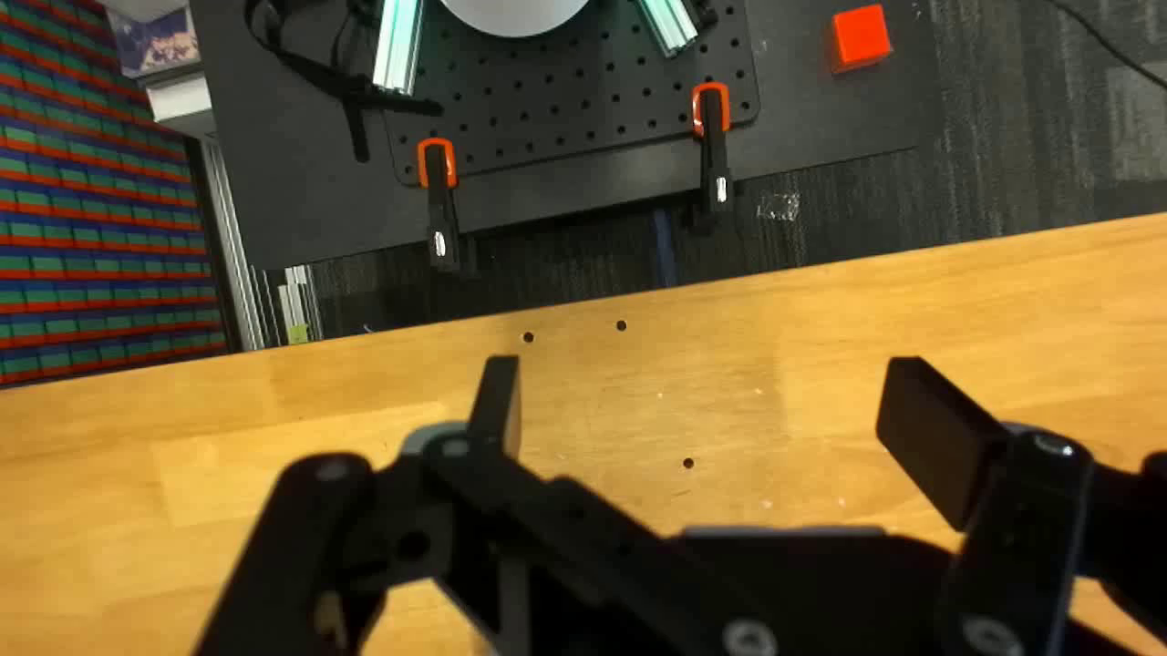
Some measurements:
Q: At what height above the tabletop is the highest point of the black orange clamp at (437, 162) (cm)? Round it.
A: Its top is 2 cm up.
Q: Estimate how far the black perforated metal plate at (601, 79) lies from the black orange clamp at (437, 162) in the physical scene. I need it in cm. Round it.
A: 15 cm or so.
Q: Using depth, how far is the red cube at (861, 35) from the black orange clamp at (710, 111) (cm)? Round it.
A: Just about 13 cm.
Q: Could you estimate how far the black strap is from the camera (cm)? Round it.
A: Roughly 57 cm.
